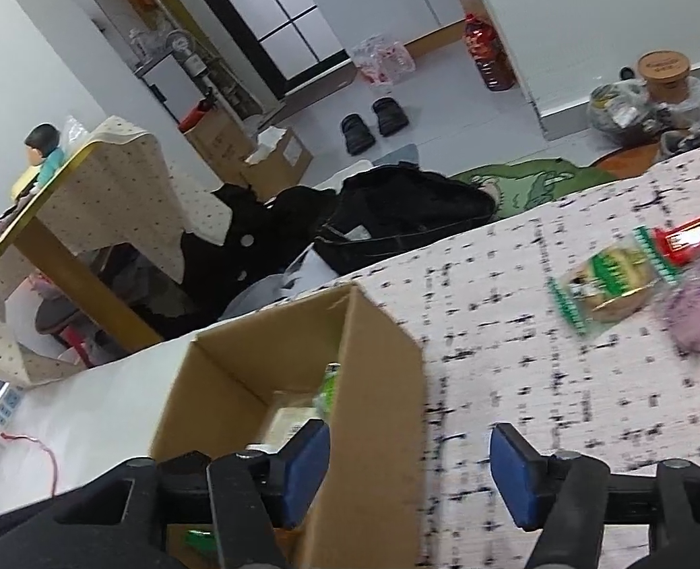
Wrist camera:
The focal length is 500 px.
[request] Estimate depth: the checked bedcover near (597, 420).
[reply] roughly 10.0 inches
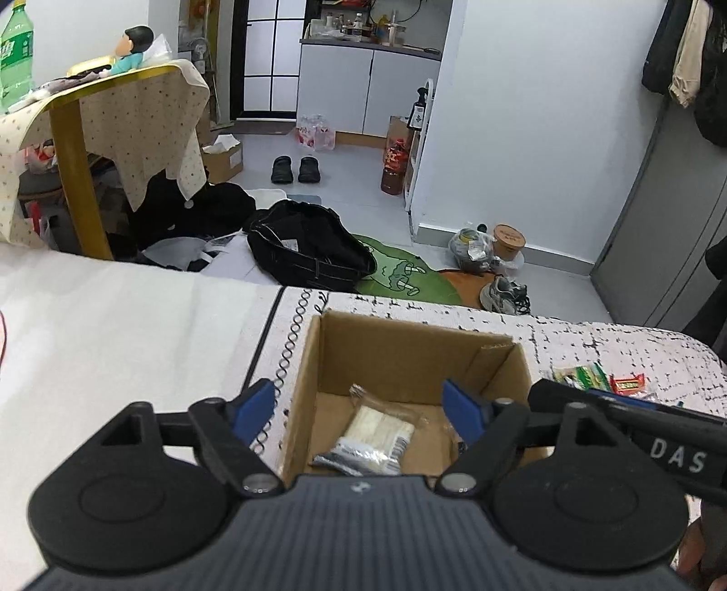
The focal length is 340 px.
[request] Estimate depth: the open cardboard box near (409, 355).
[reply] roughly 10.0 inches
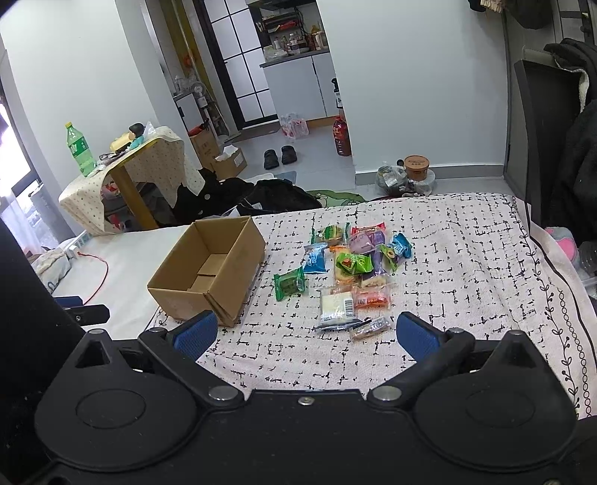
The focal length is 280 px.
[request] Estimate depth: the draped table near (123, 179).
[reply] roughly 38.7 inches
